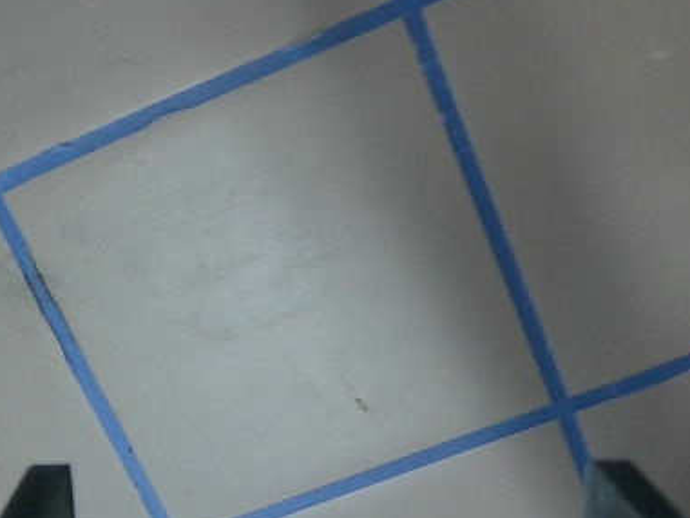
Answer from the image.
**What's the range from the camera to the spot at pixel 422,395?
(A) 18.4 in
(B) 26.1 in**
(A) 18.4 in

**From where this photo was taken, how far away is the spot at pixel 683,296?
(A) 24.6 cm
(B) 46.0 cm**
(B) 46.0 cm

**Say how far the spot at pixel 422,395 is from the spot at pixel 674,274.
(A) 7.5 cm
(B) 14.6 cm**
(B) 14.6 cm

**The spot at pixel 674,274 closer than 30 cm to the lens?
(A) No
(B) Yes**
(A) No

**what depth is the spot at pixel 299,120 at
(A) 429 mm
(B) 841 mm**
(A) 429 mm

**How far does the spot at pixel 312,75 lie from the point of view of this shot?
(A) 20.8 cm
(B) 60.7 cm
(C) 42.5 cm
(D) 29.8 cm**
(C) 42.5 cm

